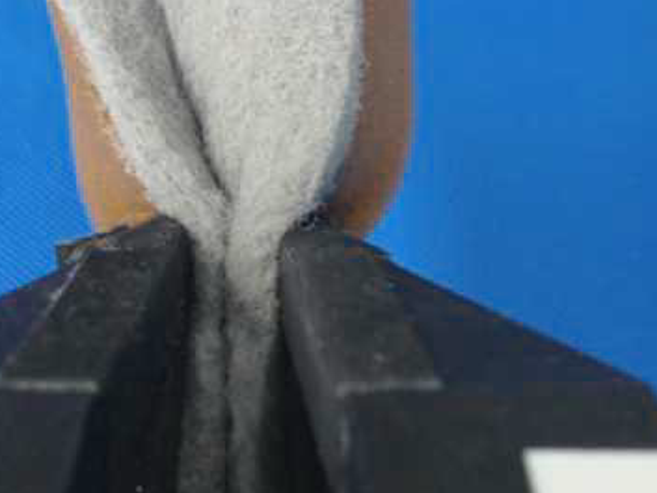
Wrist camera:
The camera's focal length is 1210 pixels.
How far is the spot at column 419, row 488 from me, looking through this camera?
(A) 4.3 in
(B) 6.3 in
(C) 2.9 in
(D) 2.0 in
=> (C) 2.9 in
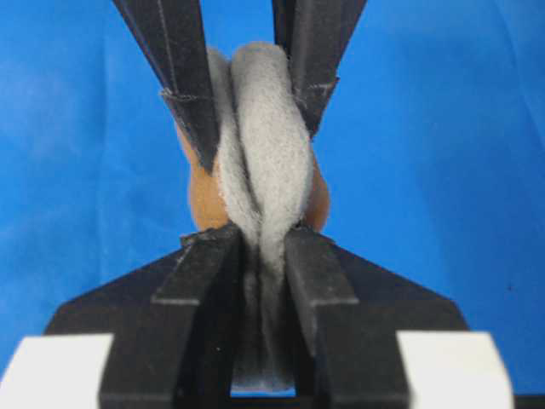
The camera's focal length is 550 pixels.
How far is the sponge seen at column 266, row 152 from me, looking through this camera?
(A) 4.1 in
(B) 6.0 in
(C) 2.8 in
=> (B) 6.0 in
